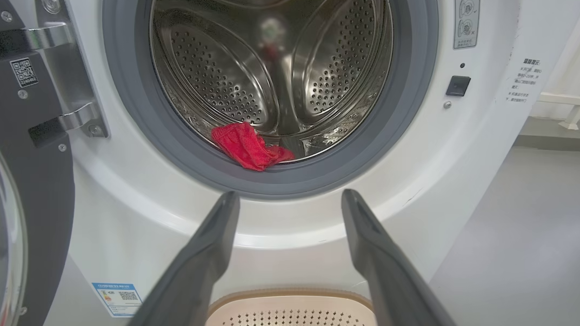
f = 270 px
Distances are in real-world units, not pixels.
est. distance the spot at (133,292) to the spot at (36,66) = 45cm
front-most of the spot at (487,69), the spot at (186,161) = The spot at (487,69)
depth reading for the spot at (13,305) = 23cm
